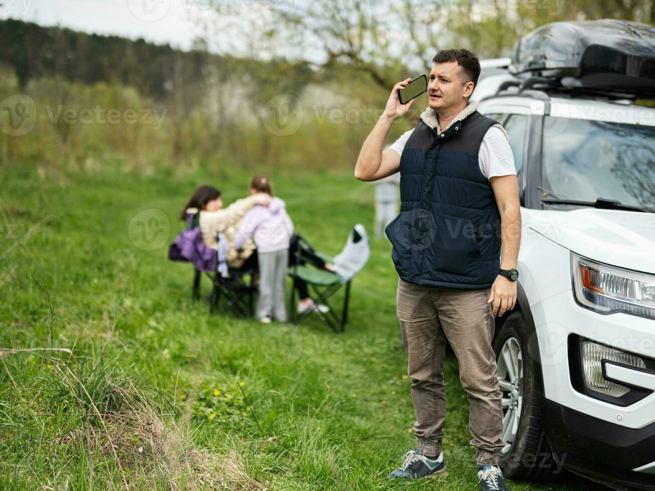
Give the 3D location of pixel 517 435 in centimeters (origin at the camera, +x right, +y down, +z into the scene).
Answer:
(102, 102, 327)

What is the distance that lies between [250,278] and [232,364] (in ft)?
5.92

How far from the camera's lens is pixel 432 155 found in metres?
3.17

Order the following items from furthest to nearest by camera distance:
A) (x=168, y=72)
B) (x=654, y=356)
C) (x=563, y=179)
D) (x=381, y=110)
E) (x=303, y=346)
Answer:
(x=168, y=72) > (x=381, y=110) > (x=303, y=346) > (x=563, y=179) > (x=654, y=356)

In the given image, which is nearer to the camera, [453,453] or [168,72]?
[453,453]

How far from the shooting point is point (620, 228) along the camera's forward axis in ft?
10.1

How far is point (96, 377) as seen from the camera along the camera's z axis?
3.35 meters

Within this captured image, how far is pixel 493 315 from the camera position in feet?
10.4

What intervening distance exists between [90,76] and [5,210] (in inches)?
335

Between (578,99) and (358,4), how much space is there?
794cm

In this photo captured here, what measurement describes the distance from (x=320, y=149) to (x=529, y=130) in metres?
18.0

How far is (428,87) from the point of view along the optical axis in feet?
10.3

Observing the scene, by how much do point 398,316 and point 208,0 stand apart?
10.8 metres

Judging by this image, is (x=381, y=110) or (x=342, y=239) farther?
(x=381, y=110)

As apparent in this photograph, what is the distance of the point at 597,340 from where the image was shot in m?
2.73

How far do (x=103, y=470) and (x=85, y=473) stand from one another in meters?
0.08

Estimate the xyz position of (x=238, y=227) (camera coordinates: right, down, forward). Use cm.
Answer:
(-94, -19, 634)

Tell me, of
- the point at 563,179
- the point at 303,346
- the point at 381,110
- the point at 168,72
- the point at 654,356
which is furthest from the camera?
the point at 168,72

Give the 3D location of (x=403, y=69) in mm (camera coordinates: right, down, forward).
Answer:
(1463, -3401, 11770)

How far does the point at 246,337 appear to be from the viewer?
18.0ft

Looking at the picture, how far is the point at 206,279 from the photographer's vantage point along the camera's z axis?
776cm

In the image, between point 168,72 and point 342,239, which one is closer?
point 342,239

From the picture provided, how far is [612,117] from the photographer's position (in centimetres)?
405
